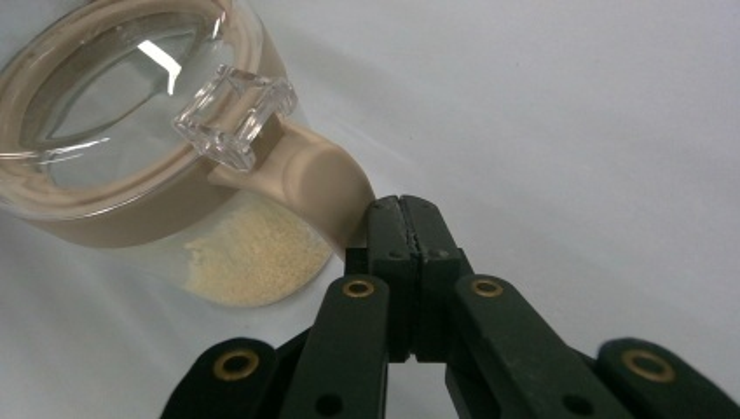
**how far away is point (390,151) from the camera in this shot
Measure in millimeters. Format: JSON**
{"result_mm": 184}

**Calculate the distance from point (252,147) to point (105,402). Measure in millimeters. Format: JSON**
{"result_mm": 149}

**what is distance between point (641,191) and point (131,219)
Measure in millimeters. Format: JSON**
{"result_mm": 178}

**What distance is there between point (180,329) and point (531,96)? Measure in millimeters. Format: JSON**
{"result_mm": 193}

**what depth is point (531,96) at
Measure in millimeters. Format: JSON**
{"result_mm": 184}

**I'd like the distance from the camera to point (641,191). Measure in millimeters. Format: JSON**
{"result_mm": 154}

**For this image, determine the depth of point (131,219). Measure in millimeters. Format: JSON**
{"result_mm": 83}

